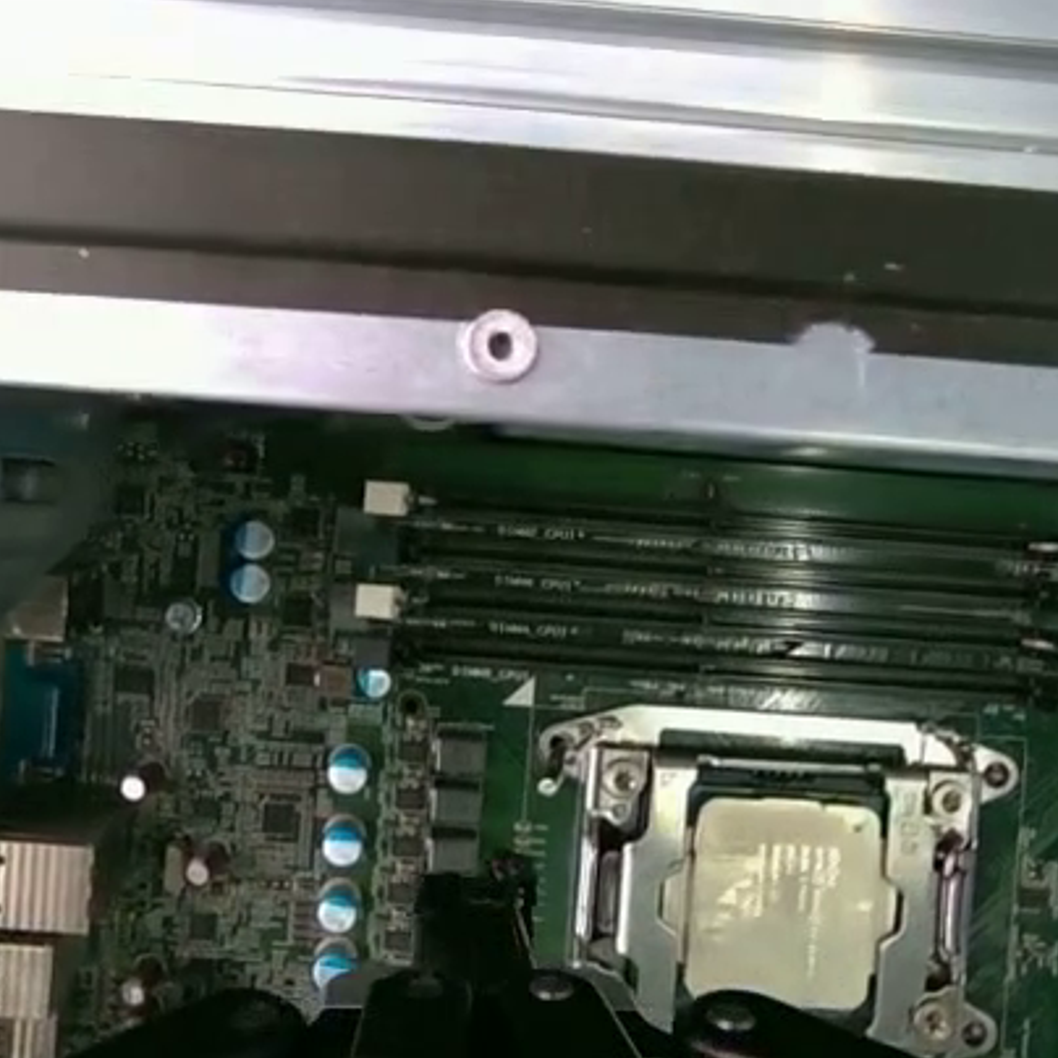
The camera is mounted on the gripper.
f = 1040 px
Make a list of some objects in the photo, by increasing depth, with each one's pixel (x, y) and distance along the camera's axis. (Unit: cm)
- blue silver capacitor: [344, 839], 21.3 cm
- blue silver capacitor: [339, 902], 21.3 cm
- blue silver capacitor: [349, 766], 21.4 cm
- blue silver capacitor: [252, 540], 21.4 cm
- blue silver capacitor: [250, 582], 21.4 cm
- blue silver capacitor: [370, 682], 21.4 cm
- silver CPU processor: [820, 865], 21.5 cm
- blue silver capacitor: [333, 959], 21.7 cm

